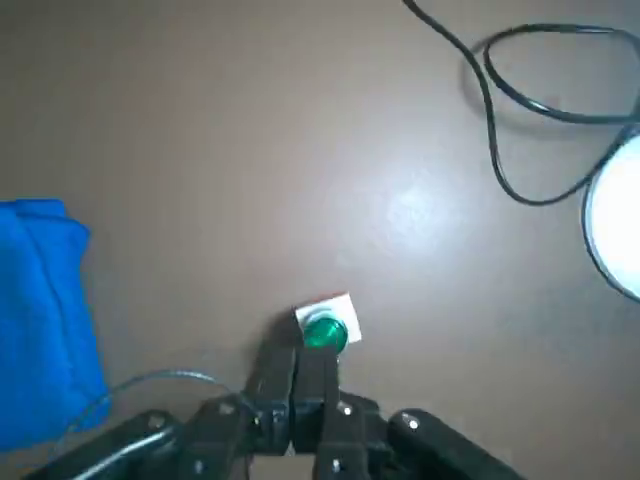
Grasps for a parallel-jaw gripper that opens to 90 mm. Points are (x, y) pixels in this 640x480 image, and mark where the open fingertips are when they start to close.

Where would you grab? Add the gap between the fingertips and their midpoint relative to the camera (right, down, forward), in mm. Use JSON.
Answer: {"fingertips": [[319, 291], [336, 354]], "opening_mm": 41, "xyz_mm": [3, 50, 245]}

